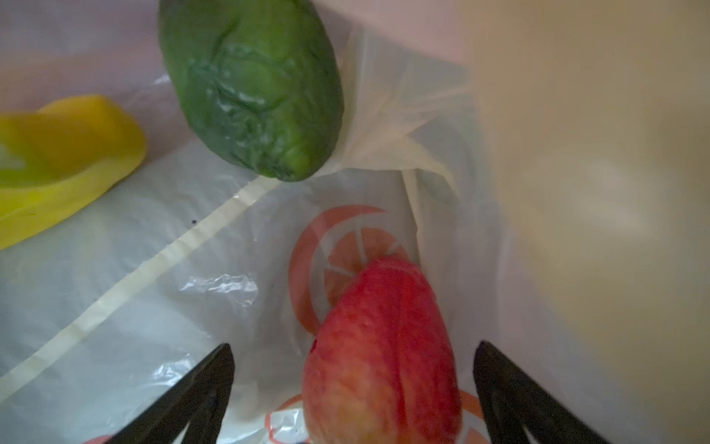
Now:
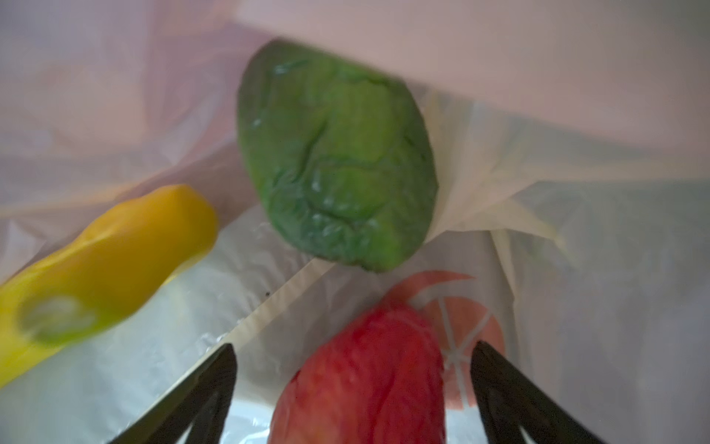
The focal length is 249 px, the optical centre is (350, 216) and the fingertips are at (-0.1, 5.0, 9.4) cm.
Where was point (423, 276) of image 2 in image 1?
[343, 209]
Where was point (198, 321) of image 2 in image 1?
[118, 247]
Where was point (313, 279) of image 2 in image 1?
[241, 209]
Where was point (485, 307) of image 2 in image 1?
[394, 237]
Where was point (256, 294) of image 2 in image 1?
[182, 222]
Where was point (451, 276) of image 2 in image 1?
[367, 210]
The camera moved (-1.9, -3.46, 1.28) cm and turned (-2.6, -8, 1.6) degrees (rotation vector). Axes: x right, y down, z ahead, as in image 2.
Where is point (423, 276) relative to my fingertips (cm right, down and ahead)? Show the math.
In image 1: (343, 209)
Lens distortion: small
Without the rotation = (343, 209) rotated by (2.6, 8, -1.6) degrees = (378, 197)
Shift in y = 197 − 276 = -79 px
Pixels from centre = 197 − 216 = -19 px
Depth = (focal length × move down − pixels from centre × move ahead) / shift = (249 × (-3.46) − (-19) × 1.28) / (-79) = (-861.54 − (-24.32)) / (-79) = -837.22 / (-79) = 10.6 cm
Right of the camera ≈ 3.1 cm
Down from the camera ≈ 2.4 cm
From the fingertips = (right, down, depth) − fingertips = (3.1, 2.4, 10.6) − (-0.1, 5.0, 9.4) = (3.2, -2.6, 1.2) cm
Would the fingertips close on that exact spot? no
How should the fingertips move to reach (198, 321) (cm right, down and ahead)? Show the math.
In image 1: (118, 247)
Lens distortion: small
Without the rotation = (118, 247) rotated by (2.6, 8, -1.6) degrees = (177, 238)
Shift in y = 238 − 321 = -83 px
Pixels from centre = 238 − 216 = 22 px
Depth = (focal length × move down − pixels from centre × move ahead) / shift = (249 × (-3.46) − 22 × 1.28) / (-83) = (-861.54 − 28.16) / (-83) = -889.7 / (-83) = 10.7 cm
Right of the camera ≈ -6.6 cm
Down from the camera ≈ 4.2 cm
From the fingertips = (right, down, depth) − fingertips = (-6.6, 4.2, 10.7) − (-0.1, 5.0, 9.4) = (-6.5, -0.8, 1.3) cm
Would the fingertips close on that exact spot? no
